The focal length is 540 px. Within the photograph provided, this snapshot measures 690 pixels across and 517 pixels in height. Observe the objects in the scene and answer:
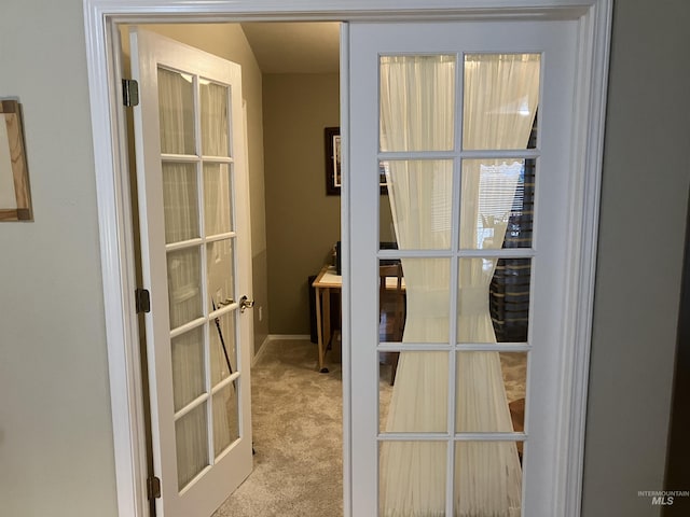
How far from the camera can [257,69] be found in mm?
4418

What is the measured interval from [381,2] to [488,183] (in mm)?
688

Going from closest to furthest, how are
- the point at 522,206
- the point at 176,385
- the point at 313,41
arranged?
the point at 522,206 < the point at 176,385 < the point at 313,41

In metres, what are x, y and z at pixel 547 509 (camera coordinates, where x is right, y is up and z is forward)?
(0.75, -0.93, 2.00)

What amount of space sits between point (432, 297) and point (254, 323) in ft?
8.99

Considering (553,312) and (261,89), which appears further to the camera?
(261,89)

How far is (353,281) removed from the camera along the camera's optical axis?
191 cm

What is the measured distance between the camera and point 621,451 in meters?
1.88

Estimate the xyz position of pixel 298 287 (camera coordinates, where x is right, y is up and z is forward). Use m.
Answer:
(-0.43, -0.26, 4.93)

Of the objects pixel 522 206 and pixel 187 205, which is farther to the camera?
pixel 187 205

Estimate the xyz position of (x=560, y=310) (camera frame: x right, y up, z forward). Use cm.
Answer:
(75, -18, 188)

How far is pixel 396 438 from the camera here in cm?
201

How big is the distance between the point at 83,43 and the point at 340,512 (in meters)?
2.17

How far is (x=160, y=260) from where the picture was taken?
80.8 inches

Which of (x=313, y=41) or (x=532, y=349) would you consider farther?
(x=313, y=41)

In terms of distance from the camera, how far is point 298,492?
2.63m

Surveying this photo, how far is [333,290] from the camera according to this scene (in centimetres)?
433

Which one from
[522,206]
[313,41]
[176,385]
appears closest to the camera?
[522,206]

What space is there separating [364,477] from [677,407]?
3.88 feet

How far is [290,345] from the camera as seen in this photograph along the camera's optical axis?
485cm

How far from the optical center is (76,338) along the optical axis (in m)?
1.92

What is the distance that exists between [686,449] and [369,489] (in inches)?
46.3

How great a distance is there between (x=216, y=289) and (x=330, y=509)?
1150 mm
